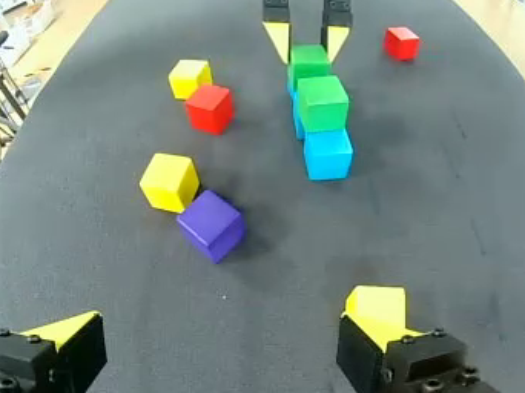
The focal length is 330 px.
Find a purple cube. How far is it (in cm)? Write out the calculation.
Location: (211, 221)
Edges: (194, 243), (231, 206)
Apparent size = sqrt((231 - 194)^2 + (243 - 206)^2) = 52 px
Actual size: about 3.2 cm
Depth = focal length * actual size / apparent size = 330 * 3.2 / 52 = 20.3 cm
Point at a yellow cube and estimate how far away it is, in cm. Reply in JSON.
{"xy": [169, 183], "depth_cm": 21.7}
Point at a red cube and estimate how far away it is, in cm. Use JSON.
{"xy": [211, 106], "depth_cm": 25.7}
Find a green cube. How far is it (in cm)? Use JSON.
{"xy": [323, 100], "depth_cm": 20.4}
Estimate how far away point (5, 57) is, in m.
2.102
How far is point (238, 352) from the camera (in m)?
0.182
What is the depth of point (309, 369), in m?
0.171
